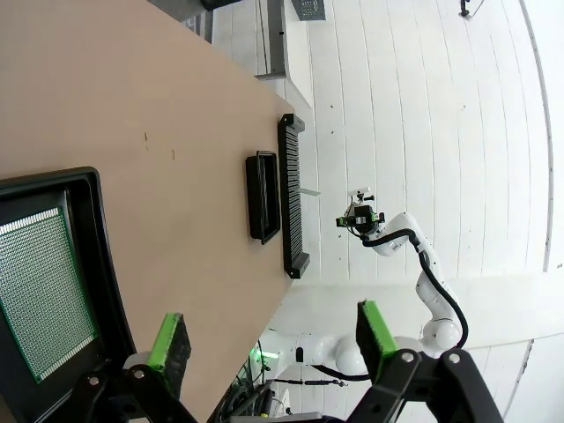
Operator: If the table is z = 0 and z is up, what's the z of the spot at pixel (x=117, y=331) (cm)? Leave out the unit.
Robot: 2.6
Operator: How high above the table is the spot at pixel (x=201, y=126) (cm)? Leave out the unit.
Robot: 0.0
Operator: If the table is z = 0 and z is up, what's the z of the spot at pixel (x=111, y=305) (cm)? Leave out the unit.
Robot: 2.7
